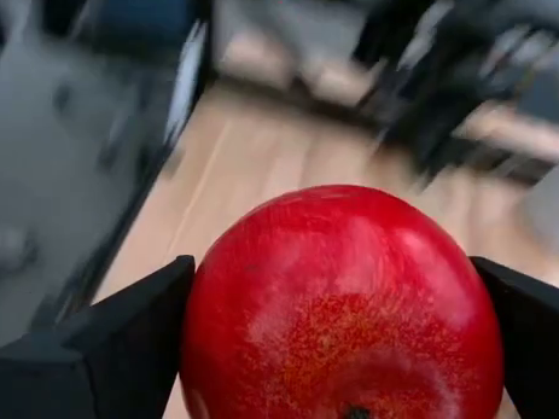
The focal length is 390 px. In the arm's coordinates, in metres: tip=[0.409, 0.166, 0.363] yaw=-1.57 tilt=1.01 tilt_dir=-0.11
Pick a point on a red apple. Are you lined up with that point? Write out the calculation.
Red apple: pixel (341, 304)
Spot straight below the gripper: (337, 270)
Gap right in the picture ≈ -0.007 m
Gap up in the picture ≈ -0.021 m
Picture right, in the arm's axes = (cos(yaw), sin(yaw)) = (cos(-1.57), sin(-1.57)) = (0.001, -1.000)
Picture up, in the arm's axes = (-sin(yaw), cos(yaw)) = (1.000, 0.001)
Move = gap right × picture right + gap up × picture up = -0.007 × (0.001, -1.000) + (-0.021) × (1.000, 0.001) = (-0.021, 0.007) m
Goal = tip + move = (0.409, 0.166) + (-0.021, 0.007) = (0.388, 0.173) m
Distance to move = √((-0.021)² + 0.007²) = 0.022 m
Lined up (within 0.02 m)? 0.022 ≥ 0.02, so no
